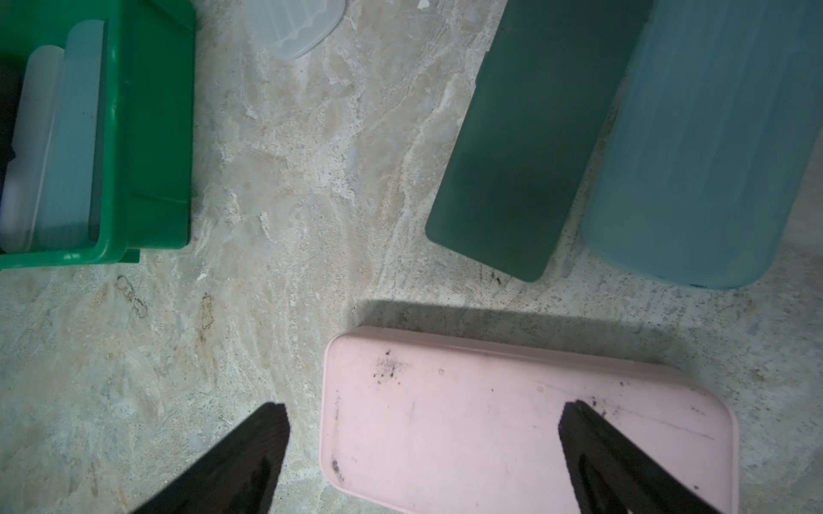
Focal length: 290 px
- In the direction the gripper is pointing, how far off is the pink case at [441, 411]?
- About 4.0cm.
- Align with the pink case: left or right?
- Right.
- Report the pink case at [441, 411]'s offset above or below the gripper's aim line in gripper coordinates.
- 5.0cm down.
